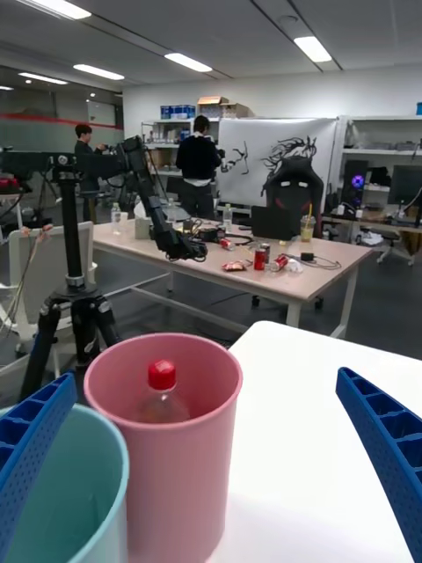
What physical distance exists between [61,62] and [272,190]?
564.8 cm

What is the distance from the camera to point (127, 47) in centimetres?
550.2

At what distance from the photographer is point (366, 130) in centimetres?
590.5

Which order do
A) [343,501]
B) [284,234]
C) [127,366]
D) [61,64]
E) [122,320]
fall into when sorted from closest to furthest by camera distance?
[127,366], [343,501], [284,234], [122,320], [61,64]

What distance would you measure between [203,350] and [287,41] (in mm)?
5839

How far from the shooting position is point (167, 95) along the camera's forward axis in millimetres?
7659

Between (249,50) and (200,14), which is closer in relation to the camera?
(200,14)

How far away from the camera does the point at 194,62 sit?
6036mm

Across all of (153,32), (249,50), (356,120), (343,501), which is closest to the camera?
(343,501)

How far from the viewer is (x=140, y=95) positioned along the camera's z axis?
7.916m

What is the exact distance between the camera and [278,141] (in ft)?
19.312

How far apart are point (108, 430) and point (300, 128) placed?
20.333 ft

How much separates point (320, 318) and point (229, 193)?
422.8 centimetres

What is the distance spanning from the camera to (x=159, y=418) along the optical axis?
0.362 meters

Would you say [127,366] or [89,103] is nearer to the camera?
[127,366]

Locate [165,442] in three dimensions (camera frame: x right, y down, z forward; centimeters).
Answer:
(-3.8, 13.7, 29.9)

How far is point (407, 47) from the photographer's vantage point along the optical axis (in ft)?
15.780

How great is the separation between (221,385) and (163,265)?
1.521 metres

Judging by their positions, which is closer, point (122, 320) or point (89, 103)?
point (122, 320)

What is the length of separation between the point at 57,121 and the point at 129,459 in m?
7.723

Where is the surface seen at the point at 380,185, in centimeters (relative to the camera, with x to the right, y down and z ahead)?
(288.2, -166.9, 580.5)

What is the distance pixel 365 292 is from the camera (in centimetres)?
359.0

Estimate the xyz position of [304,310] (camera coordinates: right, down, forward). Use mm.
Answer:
(860, 244, 3130)
